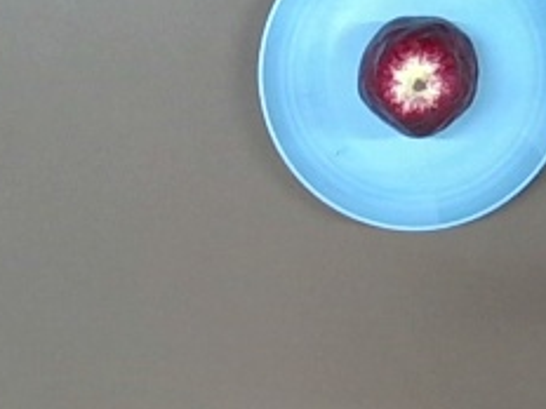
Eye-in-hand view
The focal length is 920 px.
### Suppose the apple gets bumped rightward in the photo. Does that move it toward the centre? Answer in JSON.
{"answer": "no"}

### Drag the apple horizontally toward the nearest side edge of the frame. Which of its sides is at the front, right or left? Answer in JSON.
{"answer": "right"}

